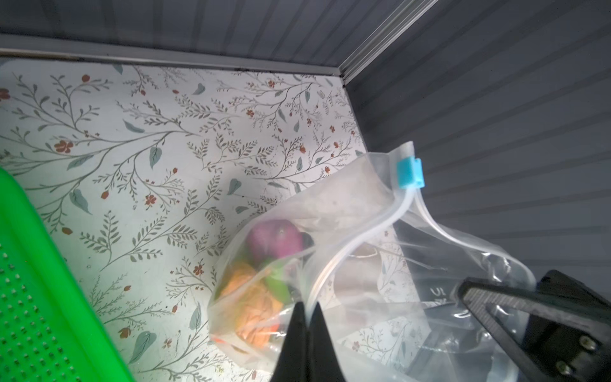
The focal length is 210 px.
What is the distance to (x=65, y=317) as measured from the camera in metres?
0.173

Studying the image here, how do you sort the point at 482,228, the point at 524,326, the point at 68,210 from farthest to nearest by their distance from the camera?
the point at 482,228, the point at 68,210, the point at 524,326

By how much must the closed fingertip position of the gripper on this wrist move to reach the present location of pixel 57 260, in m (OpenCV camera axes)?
(-0.203, 0.002, 0.082)

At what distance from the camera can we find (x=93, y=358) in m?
0.175

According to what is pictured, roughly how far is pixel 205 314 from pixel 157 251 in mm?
106

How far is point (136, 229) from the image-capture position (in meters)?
0.282

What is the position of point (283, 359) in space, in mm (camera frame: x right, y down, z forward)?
(-7, 47, 64)

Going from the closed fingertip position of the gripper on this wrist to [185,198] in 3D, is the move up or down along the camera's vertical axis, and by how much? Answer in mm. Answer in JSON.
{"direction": "up", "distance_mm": 40}

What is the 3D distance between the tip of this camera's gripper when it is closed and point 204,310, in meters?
0.277

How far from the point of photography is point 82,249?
25.0 centimetres

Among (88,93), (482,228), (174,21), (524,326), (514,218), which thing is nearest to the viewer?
(524,326)

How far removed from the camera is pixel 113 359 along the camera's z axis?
17.9 cm

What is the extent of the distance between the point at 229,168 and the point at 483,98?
1.706 ft

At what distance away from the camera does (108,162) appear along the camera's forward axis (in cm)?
28.0

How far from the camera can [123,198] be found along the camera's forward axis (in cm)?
28.1

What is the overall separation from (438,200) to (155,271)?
61.0 centimetres

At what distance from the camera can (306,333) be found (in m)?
0.074

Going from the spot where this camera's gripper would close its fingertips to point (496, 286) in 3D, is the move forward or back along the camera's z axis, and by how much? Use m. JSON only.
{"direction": "forward", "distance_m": 0.060}

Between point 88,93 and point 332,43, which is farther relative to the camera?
point 332,43

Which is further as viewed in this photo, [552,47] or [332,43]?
[332,43]

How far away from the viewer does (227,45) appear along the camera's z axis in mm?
416

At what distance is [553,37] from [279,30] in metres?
0.471

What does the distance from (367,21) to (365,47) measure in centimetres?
8.0

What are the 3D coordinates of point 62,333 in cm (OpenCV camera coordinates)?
(-25.7, 14.0, 22.6)

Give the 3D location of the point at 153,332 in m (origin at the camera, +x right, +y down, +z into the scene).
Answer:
(-0.191, 0.167, 0.270)

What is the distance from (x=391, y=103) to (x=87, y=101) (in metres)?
0.614

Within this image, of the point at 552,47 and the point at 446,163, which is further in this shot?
the point at 446,163
